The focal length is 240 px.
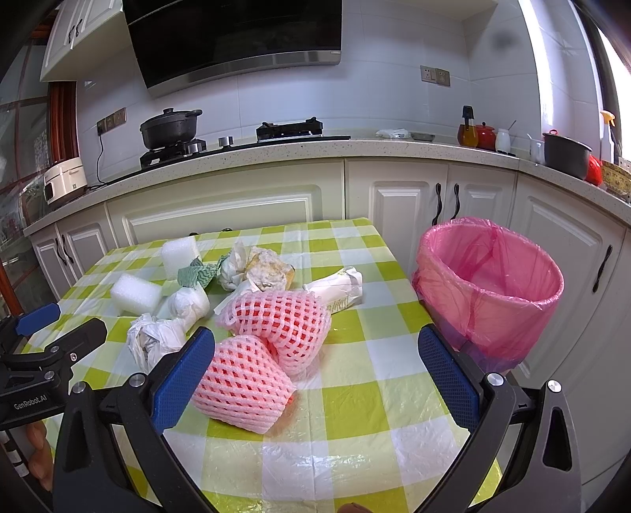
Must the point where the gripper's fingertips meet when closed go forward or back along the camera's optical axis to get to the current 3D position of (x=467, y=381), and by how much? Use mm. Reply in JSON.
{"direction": "back", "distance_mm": 64}

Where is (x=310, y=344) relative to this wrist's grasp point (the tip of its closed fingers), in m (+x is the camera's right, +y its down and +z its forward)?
(-0.007, 0.039, 0.083)

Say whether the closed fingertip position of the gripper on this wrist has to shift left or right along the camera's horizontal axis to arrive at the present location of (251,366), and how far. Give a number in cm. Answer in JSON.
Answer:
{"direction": "left", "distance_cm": 5.3}

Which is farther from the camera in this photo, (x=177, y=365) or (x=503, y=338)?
(x=503, y=338)

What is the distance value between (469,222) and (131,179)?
79.8cm

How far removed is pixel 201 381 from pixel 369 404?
0.15 meters

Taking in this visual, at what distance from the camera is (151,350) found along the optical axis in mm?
203

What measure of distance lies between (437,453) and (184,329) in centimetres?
31.4

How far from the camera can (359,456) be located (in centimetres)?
15.1

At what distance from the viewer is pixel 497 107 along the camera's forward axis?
28.36 inches

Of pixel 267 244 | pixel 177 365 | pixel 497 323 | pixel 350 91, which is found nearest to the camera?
pixel 177 365

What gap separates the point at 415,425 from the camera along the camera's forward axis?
168 mm

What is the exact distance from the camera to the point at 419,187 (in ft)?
1.93

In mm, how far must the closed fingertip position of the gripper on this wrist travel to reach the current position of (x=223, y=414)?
124

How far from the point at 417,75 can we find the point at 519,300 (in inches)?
46.99

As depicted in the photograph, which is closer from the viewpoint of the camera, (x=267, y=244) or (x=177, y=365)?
(x=177, y=365)

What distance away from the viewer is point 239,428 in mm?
177

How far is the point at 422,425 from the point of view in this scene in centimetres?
16.7

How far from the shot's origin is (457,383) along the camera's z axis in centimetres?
6.8

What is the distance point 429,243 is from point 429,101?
104.4cm

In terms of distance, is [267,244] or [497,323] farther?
[267,244]

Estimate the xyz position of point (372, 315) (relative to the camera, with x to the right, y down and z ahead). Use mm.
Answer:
(72, 70, 303)

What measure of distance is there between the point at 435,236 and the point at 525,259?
0.592ft

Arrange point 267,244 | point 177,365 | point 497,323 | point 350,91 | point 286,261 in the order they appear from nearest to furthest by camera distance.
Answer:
point 177,365, point 497,323, point 286,261, point 267,244, point 350,91

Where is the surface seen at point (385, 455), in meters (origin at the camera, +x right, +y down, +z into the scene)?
(0.057, 0.161, 0.148)

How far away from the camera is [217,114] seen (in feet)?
3.02

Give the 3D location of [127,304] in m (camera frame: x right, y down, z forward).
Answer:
(-0.300, 0.068, 0.296)
